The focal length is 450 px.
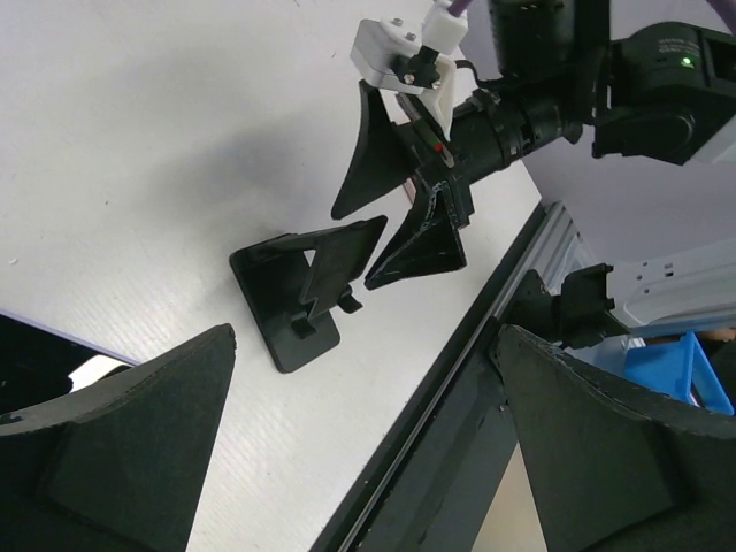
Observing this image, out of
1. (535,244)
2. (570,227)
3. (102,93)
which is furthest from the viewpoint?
(570,227)

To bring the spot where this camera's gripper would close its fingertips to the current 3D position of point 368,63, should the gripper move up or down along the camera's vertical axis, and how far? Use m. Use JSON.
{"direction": "up", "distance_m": 0.141}

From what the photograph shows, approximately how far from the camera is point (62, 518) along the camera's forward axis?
2.71 inches

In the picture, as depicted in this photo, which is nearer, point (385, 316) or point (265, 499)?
point (265, 499)

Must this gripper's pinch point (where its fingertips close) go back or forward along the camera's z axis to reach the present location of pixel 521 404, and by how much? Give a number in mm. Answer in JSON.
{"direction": "back", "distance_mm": 23}

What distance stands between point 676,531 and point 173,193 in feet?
1.233

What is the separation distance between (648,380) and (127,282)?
0.818 m

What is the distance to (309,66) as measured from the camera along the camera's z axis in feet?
1.617

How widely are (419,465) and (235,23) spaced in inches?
18.86

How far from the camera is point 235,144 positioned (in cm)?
41.0

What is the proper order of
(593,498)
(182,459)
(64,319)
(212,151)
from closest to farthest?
(593,498), (182,459), (64,319), (212,151)

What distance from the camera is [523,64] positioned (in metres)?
0.284

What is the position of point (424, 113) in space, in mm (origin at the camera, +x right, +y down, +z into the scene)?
(35, -110, 291)

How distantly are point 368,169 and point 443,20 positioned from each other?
15.1 cm

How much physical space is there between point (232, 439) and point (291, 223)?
19.9cm

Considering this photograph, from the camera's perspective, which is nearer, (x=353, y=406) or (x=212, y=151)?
(x=212, y=151)

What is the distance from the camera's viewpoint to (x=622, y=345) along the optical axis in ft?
2.823

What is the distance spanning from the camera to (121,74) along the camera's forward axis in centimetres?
35.5

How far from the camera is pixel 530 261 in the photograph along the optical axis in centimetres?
70.6

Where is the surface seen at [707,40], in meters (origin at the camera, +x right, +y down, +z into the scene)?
(0.214, -0.154, 0.283)

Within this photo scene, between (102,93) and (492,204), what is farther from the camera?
(492,204)

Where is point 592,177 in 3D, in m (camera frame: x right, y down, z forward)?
(0.381, -0.181, 0.769)

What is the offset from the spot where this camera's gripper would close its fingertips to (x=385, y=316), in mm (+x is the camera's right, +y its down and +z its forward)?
(18, 19, 334)

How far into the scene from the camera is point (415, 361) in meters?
0.498

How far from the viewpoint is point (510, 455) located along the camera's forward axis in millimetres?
558

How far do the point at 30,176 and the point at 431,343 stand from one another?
39.8 centimetres

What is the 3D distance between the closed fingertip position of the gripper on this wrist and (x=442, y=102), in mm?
184
